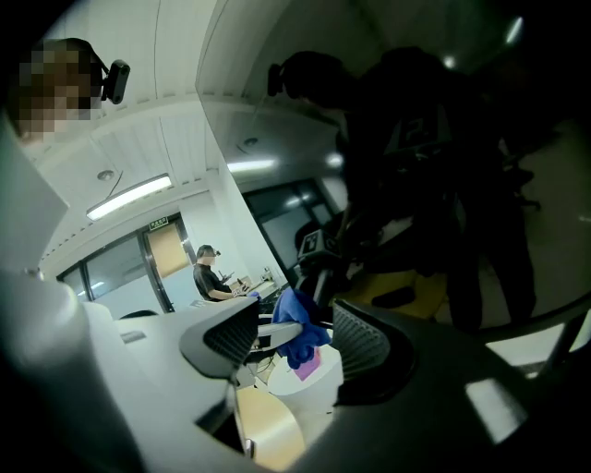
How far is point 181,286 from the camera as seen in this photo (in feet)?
6.209

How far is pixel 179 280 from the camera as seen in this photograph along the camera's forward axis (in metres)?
1.906

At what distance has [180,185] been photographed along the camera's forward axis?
1948 millimetres

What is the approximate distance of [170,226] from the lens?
1.999 m

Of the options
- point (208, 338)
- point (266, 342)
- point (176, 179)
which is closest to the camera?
point (208, 338)

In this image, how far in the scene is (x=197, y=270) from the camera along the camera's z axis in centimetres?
134.5

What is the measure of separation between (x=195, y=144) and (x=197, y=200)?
0.994 metres

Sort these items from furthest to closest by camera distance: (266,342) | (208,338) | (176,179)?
(176,179), (266,342), (208,338)

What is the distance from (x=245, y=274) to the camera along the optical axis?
87.76 inches

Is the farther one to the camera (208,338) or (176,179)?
(176,179)

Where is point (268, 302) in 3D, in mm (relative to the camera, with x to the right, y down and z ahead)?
(-211, 526, 993)

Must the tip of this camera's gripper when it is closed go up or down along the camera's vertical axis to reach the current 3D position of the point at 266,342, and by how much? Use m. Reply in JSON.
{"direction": "down", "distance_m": 0.104}

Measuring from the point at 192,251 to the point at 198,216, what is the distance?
2.058ft

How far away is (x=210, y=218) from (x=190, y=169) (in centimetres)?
87.8

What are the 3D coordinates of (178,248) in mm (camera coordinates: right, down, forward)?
(-2050, 253, 2022)

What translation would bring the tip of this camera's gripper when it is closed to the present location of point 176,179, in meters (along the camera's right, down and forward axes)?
(-1.932, -0.933, 1.683)

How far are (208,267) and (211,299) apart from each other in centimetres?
38.1

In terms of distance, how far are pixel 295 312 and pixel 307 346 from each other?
0.064 m

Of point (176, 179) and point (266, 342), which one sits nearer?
point (266, 342)

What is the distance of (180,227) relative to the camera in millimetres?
2086

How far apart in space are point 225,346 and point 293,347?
190 millimetres

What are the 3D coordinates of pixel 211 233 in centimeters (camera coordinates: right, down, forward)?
(-144.1, -0.6, 216.4)

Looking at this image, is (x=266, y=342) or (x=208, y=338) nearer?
(x=208, y=338)

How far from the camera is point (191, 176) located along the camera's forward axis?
1.960m

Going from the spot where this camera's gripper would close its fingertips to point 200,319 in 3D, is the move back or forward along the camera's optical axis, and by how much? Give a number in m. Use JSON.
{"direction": "back", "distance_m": 0.052}

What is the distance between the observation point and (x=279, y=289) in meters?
1.056

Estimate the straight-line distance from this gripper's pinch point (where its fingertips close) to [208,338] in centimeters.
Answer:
6.6
